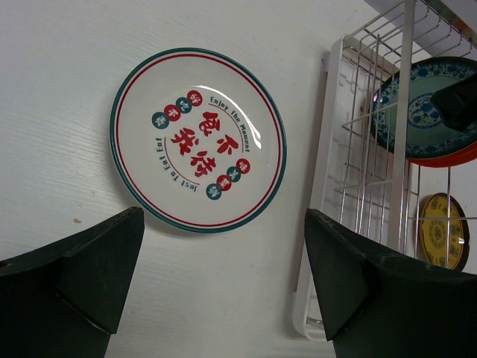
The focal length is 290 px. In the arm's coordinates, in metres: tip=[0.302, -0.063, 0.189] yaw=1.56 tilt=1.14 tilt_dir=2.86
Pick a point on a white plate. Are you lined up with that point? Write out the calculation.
White plate: pixel (199, 143)
Spot straight below the gripper: (145, 225)
Gap right in the image ≈ 0.050 m
Gap up in the image ≈ 0.090 m
Image right, in the arm's axes = (cos(yaw), sin(yaw)) = (cos(1.56), sin(1.56)) = (0.011, 1.000)
Image up, in the arm's axes = (-sin(yaw), cos(yaw)) = (-1.000, 0.011)
Move = gap right · image right + gap up · image up = 0.050 · (0.011, 1.000) + 0.090 · (-1.000, 0.011) = (-0.089, 0.051) m
New position = tip + move = (0.302, -0.063) + (-0.089, 0.051) = (0.213, -0.012) m
Distance to move = √((-0.089)² + 0.051²) = 0.103 m
Lined up (within 0.02 m)? 0.103 ≥ 0.02, so no
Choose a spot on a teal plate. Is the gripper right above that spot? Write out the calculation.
Teal plate: pixel (431, 141)
Spot straight below the gripper: (145, 225)
Gap right in the image ≈ 0.341 m
Gap up in the image ≈ 0.112 m
Image right, in the arm's axes = (cos(yaw), sin(yaw)) = (cos(1.56), sin(1.56)) = (0.011, 1.000)
Image up, in the arm's axes = (-sin(yaw), cos(yaw)) = (-1.000, 0.011)
Move = gap right · image right + gap up · image up = 0.341 · (0.011, 1.000) + 0.112 · (-1.000, 0.011) = (-0.108, 0.342) m
New position = tip + move = (0.302, -0.063) + (-0.108, 0.342) = (0.194, 0.279) m
Distance to move = √((-0.108)² + 0.342²) = 0.359 m
Lined up (within 0.02 m)? 0.359 ≥ 0.02, so no
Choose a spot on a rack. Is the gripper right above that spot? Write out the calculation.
Rack: pixel (370, 198)
Spot straight below the gripper: (145, 225)
Gap right in the image ≈ 0.331 m
Gap up in the image ≈ 0.046 m
Image right, in the arm's axes = (cos(yaw), sin(yaw)) = (cos(1.56), sin(1.56)) = (0.011, 1.000)
Image up, in the arm's axes = (-sin(yaw), cos(yaw)) = (-1.000, 0.011)
Move = gap right · image right + gap up · image up = 0.331 · (0.011, 1.000) + 0.046 · (-1.000, 0.011) = (-0.042, 0.332) m
New position = tip + move = (0.302, -0.063) + (-0.042, 0.332) = (0.260, 0.269) m
Distance to move = √((-0.042)² + 0.332²) = 0.335 m
Lined up (within 0.02 m)? 0.335 ≥ 0.02, so no
